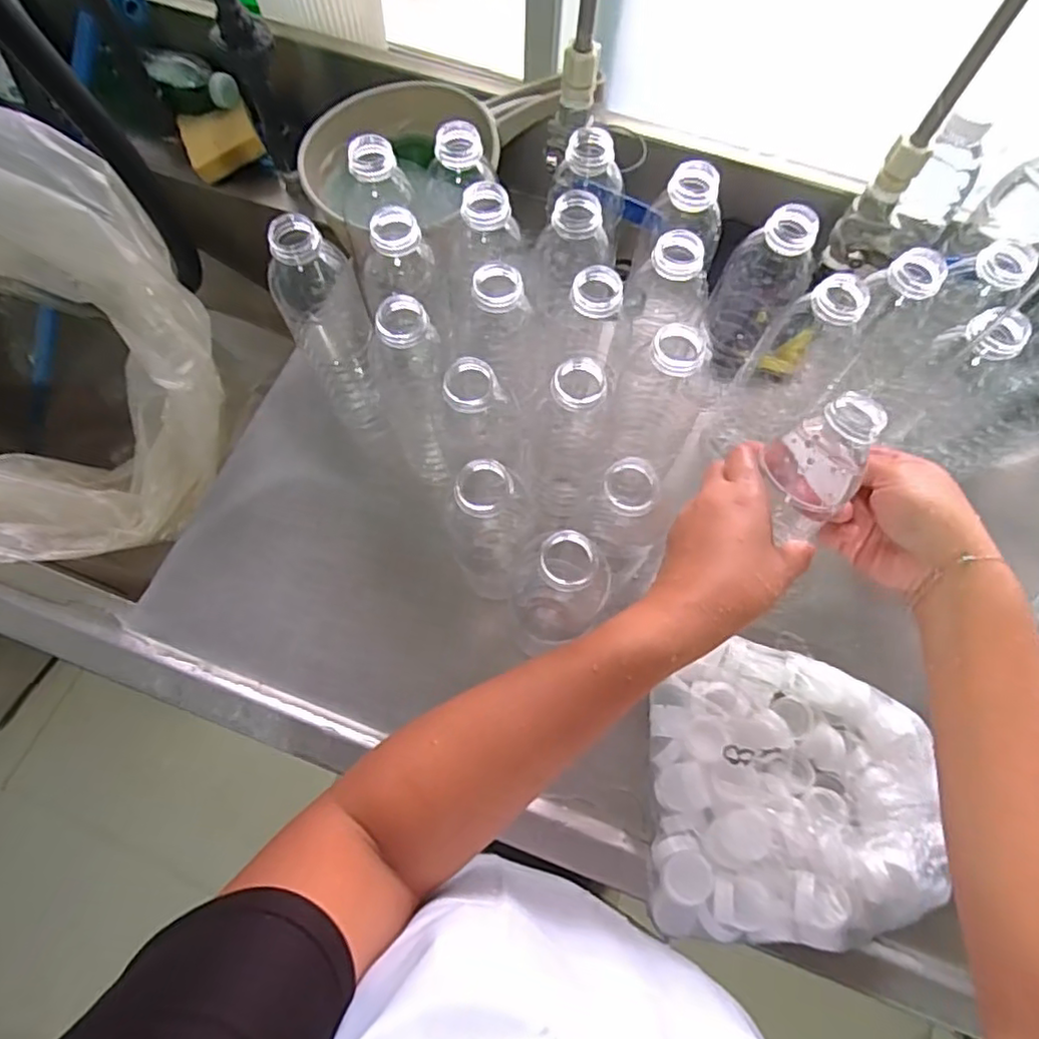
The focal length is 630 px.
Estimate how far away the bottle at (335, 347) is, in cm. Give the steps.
Edge pixels: (273, 218), (388, 448)
True size: about 20.7 cm
Size in the image = sqrt((388 - 273)^2 + (448 - 218)^2) = 257 px
Distance = focal length * true size / size in the image = 630 * 20.7 / 257 = 50.7 cm
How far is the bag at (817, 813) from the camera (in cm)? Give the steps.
Edge pixels: (794, 651), (794, 945)
True size: about 21.2 cm
Size in the image = 945 - 651 = 294 px
Distance = focal length * true size / size in the image = 630 * 21.2 / 294 = 45.4 cm
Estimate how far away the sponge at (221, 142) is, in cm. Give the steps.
Edge pixels: (182, 115), (214, 185)
True size: about 8.3 cm
Size in the image = sqrt((214 - 182)^2 + (185 - 115)^2) = 77 px
Distance = focal length * true size / size in the image = 630 * 8.3 / 77 = 67.9 cm
